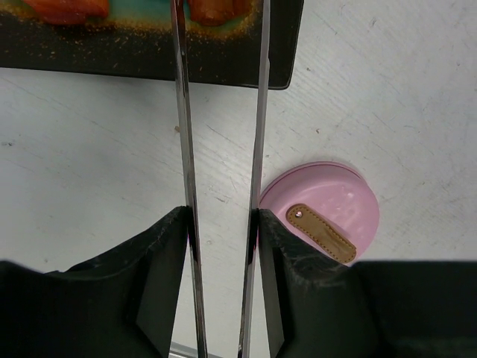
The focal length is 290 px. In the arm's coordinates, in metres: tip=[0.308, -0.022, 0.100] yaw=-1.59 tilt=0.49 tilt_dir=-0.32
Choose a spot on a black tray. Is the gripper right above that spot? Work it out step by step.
Black tray: pixel (128, 45)
Spot straight below the gripper: (209, 158)
Error right in the image ≈ -0.046 m
Error up in the image ≈ 0.079 m
Image right, in the arm's axes = (cos(yaw), sin(yaw)) = (cos(-1.59), sin(-1.59)) = (-0.019, -1.000)
Image up, in the arm's axes = (-sin(yaw), cos(yaw)) = (1.000, -0.019)
Move = error right × image right + error up × image up = -0.046 × (-0.019, -1.000) + 0.079 × (1.000, -0.019) = (0.080, 0.044) m
Goal = tip + move = (0.308, -0.022) + (0.080, 0.044) = (0.388, 0.022) m
Distance to move = √(0.080² + 0.044²) = 0.091 m
Lined up (within 0.02 m)? 0.091 ≥ 0.02, so no
